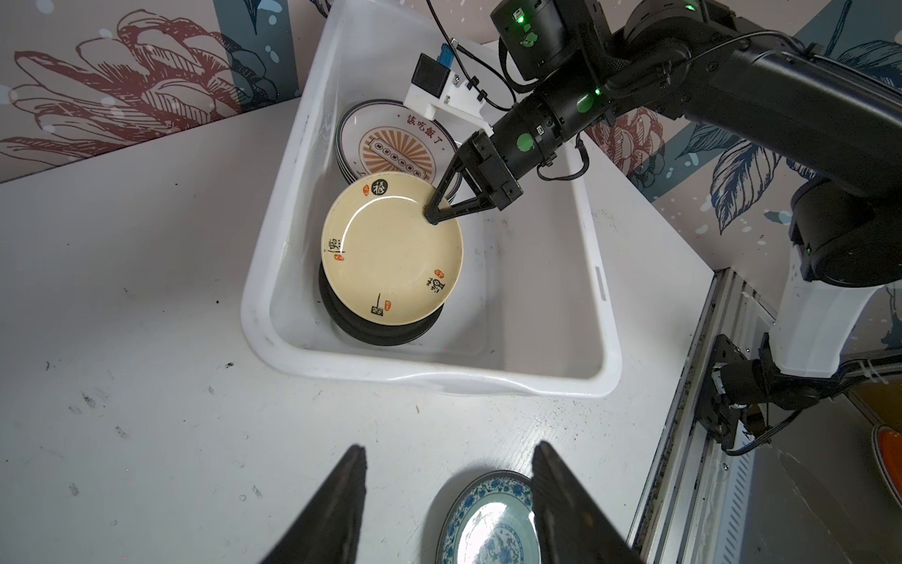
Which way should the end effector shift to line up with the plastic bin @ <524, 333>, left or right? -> right
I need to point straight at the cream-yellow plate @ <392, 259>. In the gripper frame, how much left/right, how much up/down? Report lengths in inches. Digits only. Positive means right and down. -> -2.3, 2.2
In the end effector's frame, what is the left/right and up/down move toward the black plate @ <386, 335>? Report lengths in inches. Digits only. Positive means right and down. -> -2.5, 4.9
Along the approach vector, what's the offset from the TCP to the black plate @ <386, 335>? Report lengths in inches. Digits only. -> 8.8
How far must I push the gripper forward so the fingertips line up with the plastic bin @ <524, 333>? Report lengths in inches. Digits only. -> 10.5
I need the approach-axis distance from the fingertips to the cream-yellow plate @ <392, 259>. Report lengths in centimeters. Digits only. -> 26.3
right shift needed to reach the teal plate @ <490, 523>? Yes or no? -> Yes.
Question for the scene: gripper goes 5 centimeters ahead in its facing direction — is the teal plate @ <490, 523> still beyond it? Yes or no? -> Yes.
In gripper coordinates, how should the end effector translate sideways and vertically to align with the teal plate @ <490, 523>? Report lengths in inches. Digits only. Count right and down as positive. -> 1.8, 11.1
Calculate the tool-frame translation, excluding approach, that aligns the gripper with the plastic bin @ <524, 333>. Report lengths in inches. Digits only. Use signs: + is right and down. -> 3.9, 6.1
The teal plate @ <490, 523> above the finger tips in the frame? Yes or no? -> No.
